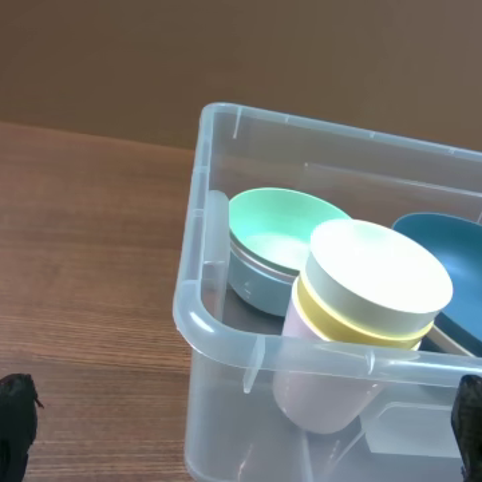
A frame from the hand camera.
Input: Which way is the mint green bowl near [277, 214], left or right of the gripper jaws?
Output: Right.
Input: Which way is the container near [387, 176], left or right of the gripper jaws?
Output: Right.
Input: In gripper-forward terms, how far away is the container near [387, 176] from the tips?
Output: Around 32.2 centimetres.
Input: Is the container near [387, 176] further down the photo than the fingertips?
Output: No.
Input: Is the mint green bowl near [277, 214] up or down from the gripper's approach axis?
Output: Down.
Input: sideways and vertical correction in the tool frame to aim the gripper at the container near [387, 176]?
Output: 13.1 centimetres right and 5.2 centimetres down.
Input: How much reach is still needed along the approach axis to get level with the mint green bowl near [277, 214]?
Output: Around 30.4 centimetres.
